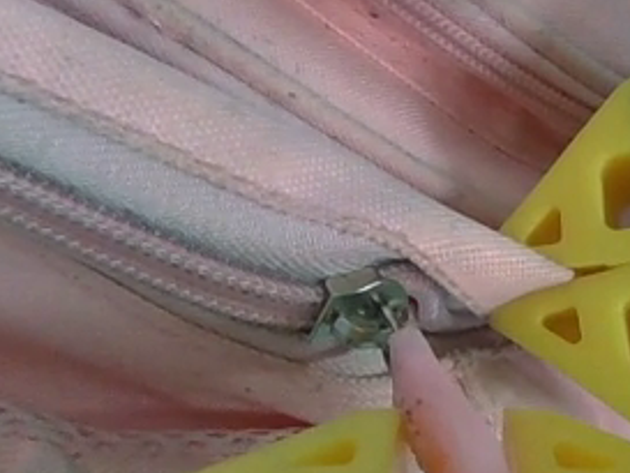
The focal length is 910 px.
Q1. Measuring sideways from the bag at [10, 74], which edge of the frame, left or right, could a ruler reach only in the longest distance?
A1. Right.

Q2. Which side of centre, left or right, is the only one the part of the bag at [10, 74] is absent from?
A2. Right.

